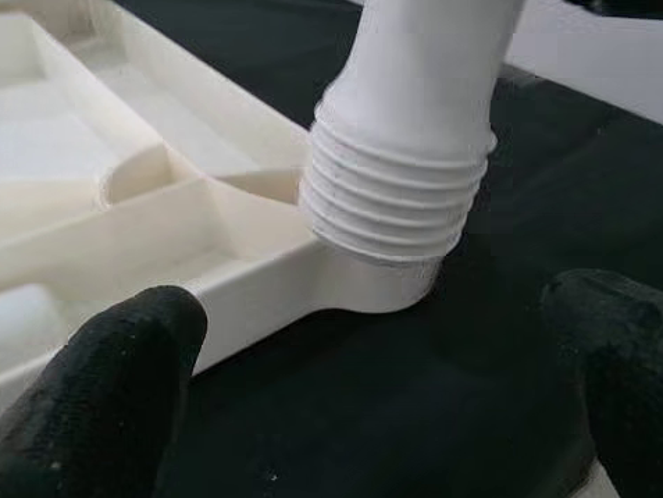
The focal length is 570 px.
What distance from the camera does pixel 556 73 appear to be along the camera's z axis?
401 mm

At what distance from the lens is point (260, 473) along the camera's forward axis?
0.624ft

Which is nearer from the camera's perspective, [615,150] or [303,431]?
[303,431]

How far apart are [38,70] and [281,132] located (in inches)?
7.83

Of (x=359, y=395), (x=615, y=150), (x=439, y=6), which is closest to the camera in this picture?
(x=439, y=6)

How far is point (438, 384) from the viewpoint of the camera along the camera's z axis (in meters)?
0.222

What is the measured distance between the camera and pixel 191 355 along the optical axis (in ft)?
0.306

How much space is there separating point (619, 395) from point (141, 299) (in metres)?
0.072

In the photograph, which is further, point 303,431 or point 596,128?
point 596,128

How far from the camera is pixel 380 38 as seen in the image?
172 millimetres

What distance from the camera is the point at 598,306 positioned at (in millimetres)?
85

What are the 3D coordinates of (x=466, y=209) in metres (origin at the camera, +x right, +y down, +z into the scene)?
(0.048, -0.014, 0.200)

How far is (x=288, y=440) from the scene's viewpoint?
7.89 inches

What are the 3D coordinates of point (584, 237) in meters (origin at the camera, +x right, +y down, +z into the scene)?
(0.136, -0.006, 0.300)

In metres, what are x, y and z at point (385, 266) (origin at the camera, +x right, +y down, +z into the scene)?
(0.021, 0.007, 0.218)

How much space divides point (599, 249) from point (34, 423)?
0.942 ft

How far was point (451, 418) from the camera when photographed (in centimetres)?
21.1

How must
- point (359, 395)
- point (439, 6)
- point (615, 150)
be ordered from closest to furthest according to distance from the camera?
1. point (439, 6)
2. point (359, 395)
3. point (615, 150)

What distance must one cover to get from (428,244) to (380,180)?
3.2 centimetres

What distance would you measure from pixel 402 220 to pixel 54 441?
0.142m

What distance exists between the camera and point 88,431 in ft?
0.213

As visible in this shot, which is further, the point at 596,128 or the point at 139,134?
the point at 596,128
